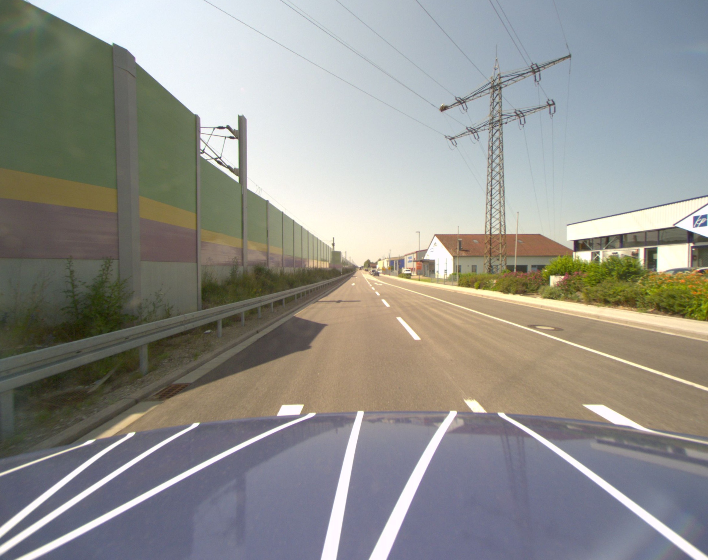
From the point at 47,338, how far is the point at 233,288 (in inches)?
317

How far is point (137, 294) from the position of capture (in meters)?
6.46

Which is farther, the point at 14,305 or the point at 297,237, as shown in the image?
the point at 297,237

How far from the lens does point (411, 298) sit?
52.8 ft

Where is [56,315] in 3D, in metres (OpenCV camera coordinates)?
(-5.57, 0.66, 5.31)

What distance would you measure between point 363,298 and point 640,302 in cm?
1259

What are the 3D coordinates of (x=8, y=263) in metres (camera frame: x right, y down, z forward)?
(-5.90, -0.29, 4.85)

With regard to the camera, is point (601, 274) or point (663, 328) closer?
point (663, 328)

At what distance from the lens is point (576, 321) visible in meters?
9.24

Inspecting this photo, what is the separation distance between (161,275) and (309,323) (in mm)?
4329

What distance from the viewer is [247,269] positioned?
15568 mm

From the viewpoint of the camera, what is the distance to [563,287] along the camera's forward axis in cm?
1414

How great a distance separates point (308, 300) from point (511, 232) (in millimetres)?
51923

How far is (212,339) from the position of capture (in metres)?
7.06

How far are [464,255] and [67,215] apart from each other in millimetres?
45618

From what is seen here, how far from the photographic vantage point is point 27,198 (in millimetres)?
4961

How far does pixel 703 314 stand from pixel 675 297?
912 mm

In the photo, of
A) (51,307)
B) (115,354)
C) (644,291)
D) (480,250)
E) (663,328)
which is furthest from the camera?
(480,250)

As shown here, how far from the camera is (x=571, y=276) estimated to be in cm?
1459

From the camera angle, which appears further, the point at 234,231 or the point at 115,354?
the point at 234,231

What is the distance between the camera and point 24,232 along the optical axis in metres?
4.95

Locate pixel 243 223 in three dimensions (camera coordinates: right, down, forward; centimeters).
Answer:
(-613, -315, 1545)

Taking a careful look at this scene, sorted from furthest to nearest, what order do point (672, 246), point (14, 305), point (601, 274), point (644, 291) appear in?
1. point (672, 246)
2. point (601, 274)
3. point (644, 291)
4. point (14, 305)
